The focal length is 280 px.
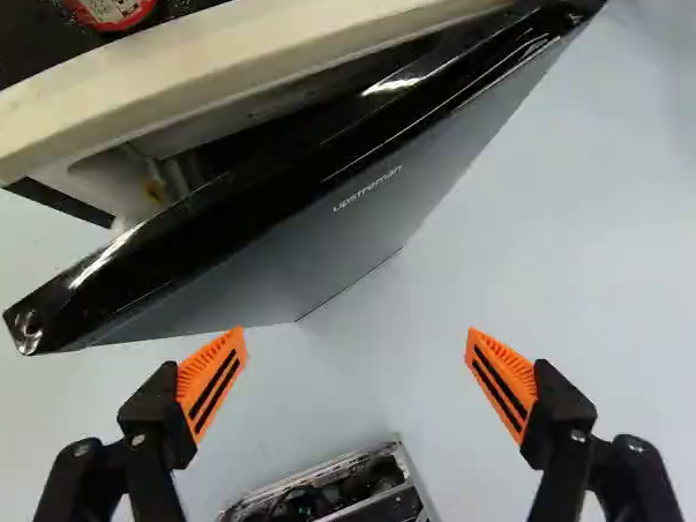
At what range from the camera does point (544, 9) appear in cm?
22.2

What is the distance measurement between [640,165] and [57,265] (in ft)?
7.370

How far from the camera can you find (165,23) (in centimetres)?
19.6

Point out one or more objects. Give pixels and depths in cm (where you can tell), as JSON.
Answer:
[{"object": "pale-edged cabinet", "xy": [242, 46], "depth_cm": 19.2}, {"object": "red can", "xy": [111, 4], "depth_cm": 17.3}, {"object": "fridge door", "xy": [314, 179]}]

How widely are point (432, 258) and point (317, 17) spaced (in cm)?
87.9

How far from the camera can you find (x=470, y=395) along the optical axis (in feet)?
2.947

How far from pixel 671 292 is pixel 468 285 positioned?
0.810 meters

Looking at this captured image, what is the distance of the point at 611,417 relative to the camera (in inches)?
35.08

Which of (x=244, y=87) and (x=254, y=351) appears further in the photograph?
(x=254, y=351)

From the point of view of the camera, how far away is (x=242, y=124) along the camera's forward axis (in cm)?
34.6

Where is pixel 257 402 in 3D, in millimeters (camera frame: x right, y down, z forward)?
(-291, 461, 886)

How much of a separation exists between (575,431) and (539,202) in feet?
3.870

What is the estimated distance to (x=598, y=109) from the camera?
1.136m

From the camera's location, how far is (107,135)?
19.6 centimetres

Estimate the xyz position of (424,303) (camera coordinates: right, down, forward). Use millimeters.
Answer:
(271, 150, 962)

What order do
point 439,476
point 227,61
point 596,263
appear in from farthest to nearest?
point 596,263 → point 439,476 → point 227,61

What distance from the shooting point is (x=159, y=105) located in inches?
7.59

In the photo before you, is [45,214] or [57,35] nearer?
[57,35]
